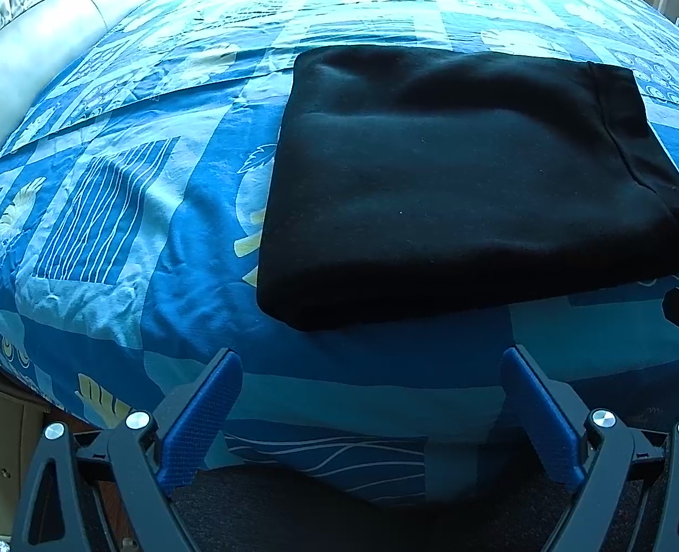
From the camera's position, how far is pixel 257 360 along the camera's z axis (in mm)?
177

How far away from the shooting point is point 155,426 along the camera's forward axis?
7.0cm

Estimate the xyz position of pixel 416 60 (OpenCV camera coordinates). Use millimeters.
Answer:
(52, -152, 199)

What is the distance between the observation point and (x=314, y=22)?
0.379m

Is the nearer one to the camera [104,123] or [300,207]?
[300,207]

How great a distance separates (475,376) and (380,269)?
8.3cm

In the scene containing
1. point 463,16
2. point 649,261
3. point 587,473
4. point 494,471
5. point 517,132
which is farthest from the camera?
point 463,16

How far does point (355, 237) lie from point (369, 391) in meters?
0.086

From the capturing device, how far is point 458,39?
30.6 centimetres

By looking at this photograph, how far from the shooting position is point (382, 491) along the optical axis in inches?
8.41

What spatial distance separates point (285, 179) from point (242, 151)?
0.405ft

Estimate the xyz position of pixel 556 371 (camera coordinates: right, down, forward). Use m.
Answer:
(0.112, 0.052, 0.146)

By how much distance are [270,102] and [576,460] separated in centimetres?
33.0

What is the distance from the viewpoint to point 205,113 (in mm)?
297

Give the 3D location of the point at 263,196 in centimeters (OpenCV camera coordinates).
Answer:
(-5.3, -5.4, 22.3)

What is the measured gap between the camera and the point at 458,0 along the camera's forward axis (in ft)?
1.272

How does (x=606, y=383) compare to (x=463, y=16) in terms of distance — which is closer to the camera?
(x=606, y=383)

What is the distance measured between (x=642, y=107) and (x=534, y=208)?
16.9 centimetres

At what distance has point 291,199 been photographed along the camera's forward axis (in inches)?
5.71

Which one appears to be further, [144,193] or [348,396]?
[144,193]

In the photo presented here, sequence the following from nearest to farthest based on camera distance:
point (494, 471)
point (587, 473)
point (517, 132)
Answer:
point (587, 473) → point (517, 132) → point (494, 471)

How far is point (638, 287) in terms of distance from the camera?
15.1 cm

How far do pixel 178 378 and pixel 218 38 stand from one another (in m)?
0.496
